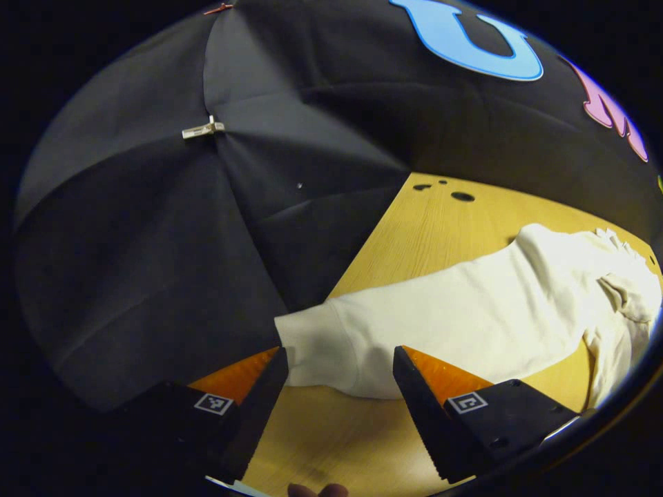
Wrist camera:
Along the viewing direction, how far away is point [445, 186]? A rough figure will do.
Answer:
46cm
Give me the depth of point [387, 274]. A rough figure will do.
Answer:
27cm
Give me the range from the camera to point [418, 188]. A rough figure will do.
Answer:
46cm
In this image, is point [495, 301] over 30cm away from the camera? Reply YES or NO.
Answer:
NO
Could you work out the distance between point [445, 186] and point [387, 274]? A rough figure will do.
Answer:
34cm
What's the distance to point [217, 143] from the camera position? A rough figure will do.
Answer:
40cm
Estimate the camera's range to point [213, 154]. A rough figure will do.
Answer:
40cm
